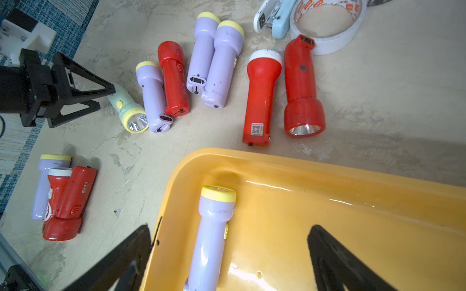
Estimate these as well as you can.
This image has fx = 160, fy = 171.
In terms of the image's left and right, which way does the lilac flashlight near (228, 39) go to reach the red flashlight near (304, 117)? right
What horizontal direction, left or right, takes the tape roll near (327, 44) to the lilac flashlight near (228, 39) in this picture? left
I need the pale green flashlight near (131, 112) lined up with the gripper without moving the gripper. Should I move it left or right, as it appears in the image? right
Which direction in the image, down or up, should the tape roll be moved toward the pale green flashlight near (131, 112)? down
